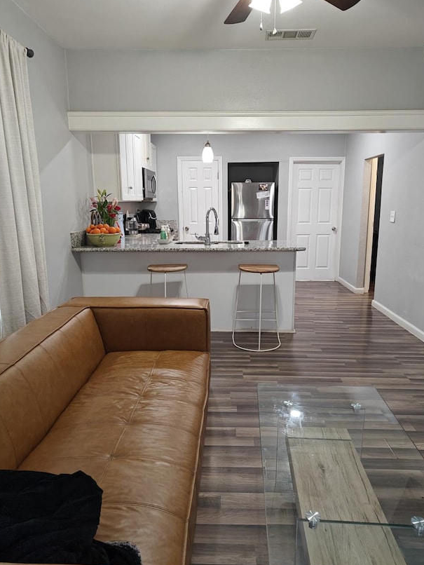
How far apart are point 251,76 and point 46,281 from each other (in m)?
2.64

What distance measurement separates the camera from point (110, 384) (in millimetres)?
1972

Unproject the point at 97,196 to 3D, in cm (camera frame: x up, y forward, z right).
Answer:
(94, 430, -126)

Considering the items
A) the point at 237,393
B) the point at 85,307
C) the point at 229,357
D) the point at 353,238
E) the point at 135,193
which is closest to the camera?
the point at 85,307

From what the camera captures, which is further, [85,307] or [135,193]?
[135,193]

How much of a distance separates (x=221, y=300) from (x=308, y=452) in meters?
2.63

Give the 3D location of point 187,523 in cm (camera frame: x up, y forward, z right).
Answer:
(-74, 120, -8)

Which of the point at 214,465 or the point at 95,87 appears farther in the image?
the point at 95,87

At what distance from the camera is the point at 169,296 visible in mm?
4221

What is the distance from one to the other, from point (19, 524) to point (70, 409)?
2.94 ft

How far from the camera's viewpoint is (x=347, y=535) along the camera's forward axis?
3.96 ft

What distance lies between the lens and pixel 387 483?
61.4 inches

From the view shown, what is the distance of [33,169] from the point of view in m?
2.71

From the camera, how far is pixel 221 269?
4.15 meters

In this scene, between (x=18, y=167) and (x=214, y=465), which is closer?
(x=214, y=465)

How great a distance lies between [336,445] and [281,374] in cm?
148

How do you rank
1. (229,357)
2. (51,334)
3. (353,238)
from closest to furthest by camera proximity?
1. (51,334)
2. (229,357)
3. (353,238)

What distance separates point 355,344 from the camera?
3.87m

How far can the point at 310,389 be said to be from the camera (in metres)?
2.28

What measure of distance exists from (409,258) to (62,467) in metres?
4.01

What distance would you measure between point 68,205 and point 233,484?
112 inches

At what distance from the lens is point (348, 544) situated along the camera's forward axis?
1.19m

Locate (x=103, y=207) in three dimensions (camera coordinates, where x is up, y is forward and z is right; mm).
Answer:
(792, 4107, -1142)
